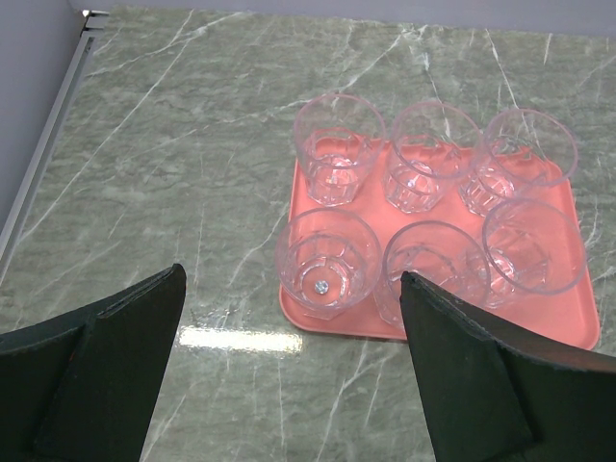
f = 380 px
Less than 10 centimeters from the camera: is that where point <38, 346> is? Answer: yep
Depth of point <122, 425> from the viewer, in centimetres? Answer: 10.1 centimeters
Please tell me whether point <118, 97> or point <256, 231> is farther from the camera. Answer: point <118, 97>
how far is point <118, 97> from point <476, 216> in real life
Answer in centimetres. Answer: 45.0 centimeters
